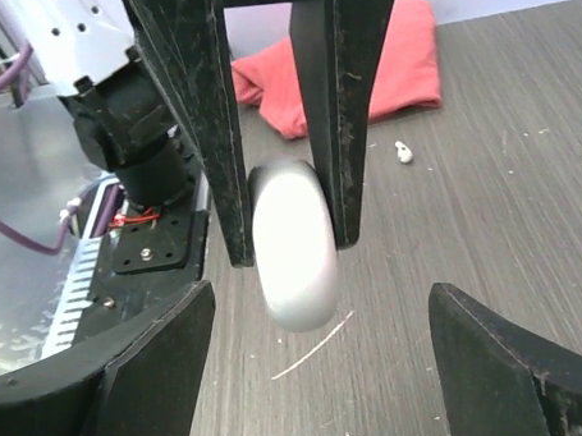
(1) Would the case at <296, 246> go between two walls 0.038 meters apart?
(a) Yes (b) No
Solution: (a) Yes
(2) Camera-to-case at <296, 246> range?
(a) 0.190 meters (b) 0.299 meters (c) 0.121 meters
Solution: (c) 0.121 meters
(3) What's the depth to the thin white fleck at <311, 352>?
(a) 0.371 meters (b) 0.668 meters
Solution: (a) 0.371 meters
(4) Quick check: how far is the thin white fleck at <311, 352> from the case at <296, 246>?
(a) 0.265 meters (b) 0.526 meters (c) 0.067 meters (d) 0.133 meters
Solution: (a) 0.265 meters
